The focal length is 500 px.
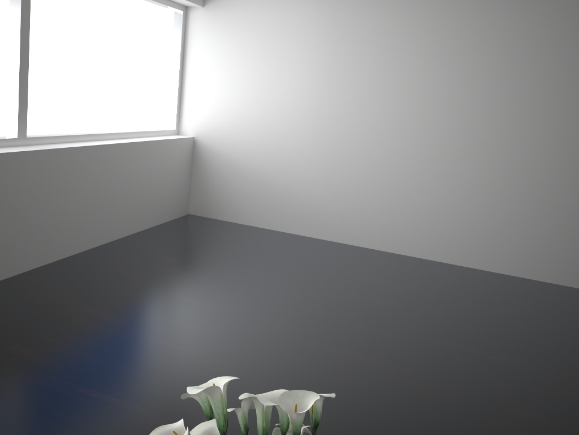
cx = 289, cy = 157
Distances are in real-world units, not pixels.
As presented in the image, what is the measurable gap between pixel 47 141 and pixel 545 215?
418 centimetres

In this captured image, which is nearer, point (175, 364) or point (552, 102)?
point (175, 364)

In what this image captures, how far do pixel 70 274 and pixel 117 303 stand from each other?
0.62 metres

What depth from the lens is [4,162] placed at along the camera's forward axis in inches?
129

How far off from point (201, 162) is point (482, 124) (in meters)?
2.91

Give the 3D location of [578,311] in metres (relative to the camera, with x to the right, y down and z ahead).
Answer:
(2.19, 1.16, 3.77)

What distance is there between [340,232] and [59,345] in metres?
2.94

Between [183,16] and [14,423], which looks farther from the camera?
[183,16]

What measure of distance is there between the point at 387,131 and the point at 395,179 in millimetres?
467

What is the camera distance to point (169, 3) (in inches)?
201

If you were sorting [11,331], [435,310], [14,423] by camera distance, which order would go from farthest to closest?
1. [435,310]
2. [11,331]
3. [14,423]

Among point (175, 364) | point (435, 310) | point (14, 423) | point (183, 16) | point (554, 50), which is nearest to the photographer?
point (14, 423)

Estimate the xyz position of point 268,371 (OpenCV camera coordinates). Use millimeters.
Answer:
(-106, 1097, 2562)

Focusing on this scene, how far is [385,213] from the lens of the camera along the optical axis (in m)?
4.83

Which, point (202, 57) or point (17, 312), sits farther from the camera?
point (202, 57)

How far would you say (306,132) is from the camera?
504 centimetres

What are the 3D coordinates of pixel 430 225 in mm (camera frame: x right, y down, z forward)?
(1328, 640, 4688)

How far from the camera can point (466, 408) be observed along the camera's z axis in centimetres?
240

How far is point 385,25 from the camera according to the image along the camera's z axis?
468 cm

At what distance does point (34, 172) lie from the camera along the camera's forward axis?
351 centimetres

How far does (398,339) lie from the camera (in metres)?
3.05

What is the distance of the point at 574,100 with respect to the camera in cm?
420

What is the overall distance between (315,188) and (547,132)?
2164 millimetres
